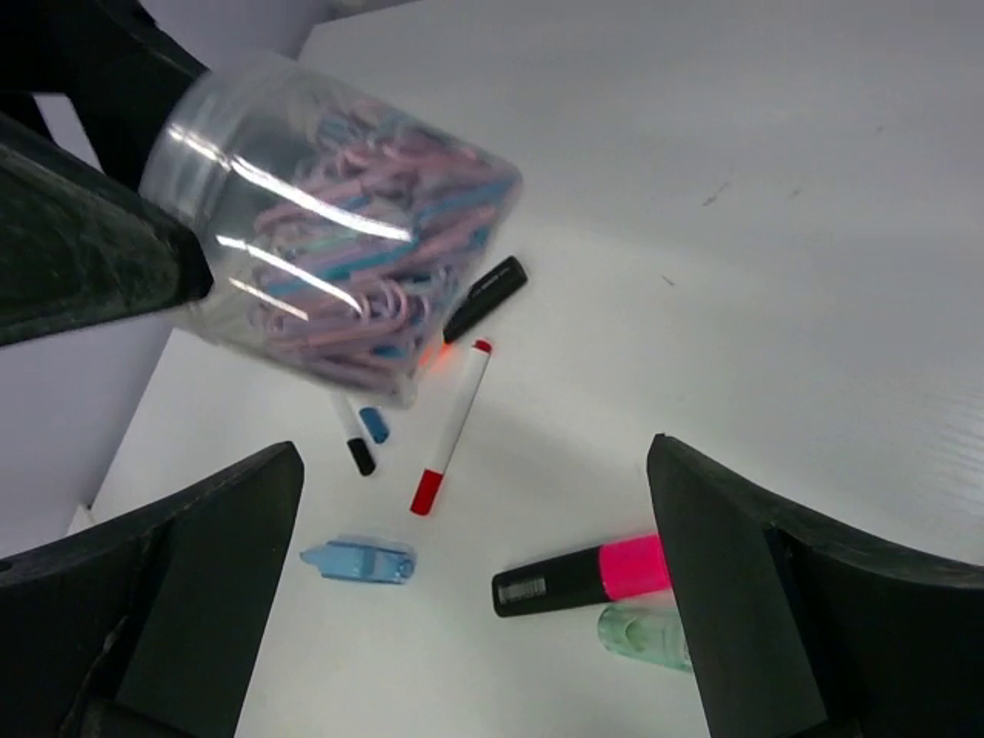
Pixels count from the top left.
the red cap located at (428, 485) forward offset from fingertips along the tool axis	0.118 metres
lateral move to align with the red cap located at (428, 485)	Left 0.038 metres
